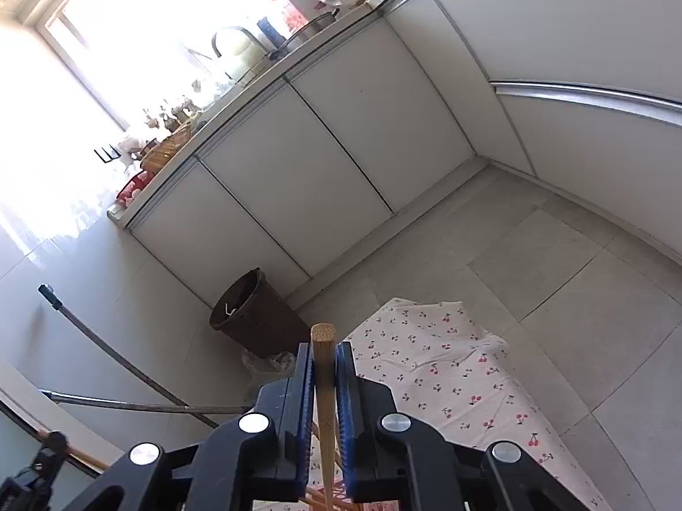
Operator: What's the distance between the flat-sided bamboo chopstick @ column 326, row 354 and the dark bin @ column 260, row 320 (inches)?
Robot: 40.8 inches.
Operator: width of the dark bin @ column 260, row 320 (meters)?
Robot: 0.214 meters.
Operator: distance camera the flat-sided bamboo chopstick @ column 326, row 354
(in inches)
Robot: 4.4 inches.
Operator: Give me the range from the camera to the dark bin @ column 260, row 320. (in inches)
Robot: 43.9 inches.
